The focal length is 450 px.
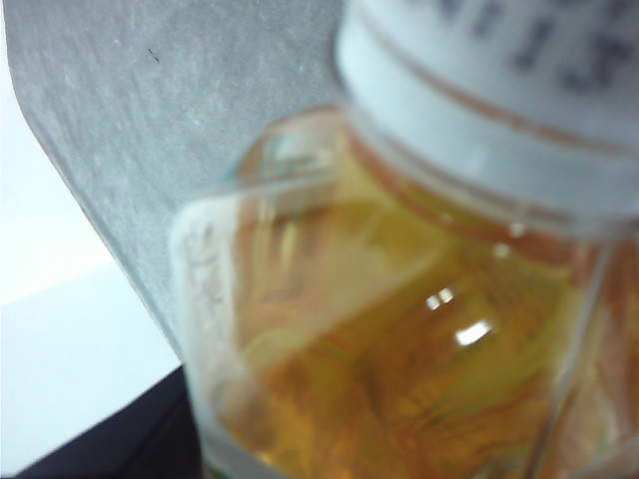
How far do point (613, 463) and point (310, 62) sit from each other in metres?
0.228

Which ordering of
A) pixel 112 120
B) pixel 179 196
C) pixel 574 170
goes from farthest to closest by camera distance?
pixel 112 120 → pixel 179 196 → pixel 574 170

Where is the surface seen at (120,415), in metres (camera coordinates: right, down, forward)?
(-0.038, 0.032, 0.084)

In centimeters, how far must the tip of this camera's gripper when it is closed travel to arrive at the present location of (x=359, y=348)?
1.3

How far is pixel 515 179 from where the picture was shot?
0.589ft

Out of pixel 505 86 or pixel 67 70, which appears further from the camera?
pixel 67 70

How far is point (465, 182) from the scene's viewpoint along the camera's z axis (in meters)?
0.193

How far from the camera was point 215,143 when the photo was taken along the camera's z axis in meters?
0.350

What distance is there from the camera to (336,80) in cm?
24.3

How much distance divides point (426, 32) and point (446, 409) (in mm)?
150

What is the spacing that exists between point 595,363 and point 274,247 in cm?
12.6

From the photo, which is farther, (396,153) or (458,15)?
(396,153)

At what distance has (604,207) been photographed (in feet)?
0.534

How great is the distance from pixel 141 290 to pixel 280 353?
1.829 ft

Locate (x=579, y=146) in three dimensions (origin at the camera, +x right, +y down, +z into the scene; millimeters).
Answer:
(90, -33, 162)

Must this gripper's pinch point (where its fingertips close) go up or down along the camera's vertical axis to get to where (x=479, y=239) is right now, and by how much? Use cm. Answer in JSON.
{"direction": "up", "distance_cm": 3.0}

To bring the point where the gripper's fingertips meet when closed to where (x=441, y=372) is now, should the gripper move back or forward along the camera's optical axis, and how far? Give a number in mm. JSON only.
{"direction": "back", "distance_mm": 26}

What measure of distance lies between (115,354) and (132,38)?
0.622m

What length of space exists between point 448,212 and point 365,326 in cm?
7.1

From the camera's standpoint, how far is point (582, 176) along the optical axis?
6.49 inches

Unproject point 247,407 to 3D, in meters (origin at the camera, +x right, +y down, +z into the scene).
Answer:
(-0.015, 0.032, 0.087)

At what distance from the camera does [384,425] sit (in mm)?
100

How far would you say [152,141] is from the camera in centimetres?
42.1

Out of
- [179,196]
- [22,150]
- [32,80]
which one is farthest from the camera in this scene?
[22,150]

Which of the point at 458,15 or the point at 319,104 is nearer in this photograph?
the point at 458,15

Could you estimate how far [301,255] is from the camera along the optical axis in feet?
0.623

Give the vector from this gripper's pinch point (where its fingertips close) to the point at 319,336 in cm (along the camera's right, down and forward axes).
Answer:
(-0.3, -0.1, 0.9)
